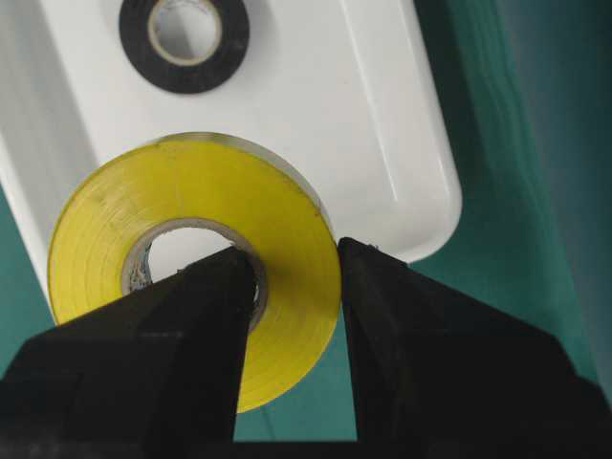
Operator: Tell me the distance from the viewpoint to the point at [108, 253]. Tell me briefly.
Robot: Close to 14.5 centimetres.
Operator: Please report how much more distance separates the camera from the point at [507, 35] than from the point at [468, 360]. Tell me briefly.
Robot: The point at [507, 35] is farther by 28.7 centimetres.
Operator: Which is at a greater distance from the camera, the point at [24, 439] or the point at [92, 97]? Tell me briefly.
Robot: It would be the point at [92, 97].
Operator: How far is it from the point at [428, 340] over to the point at [92, 97]? Tell me briefly.
Robot: That's roughly 29.3 centimetres.
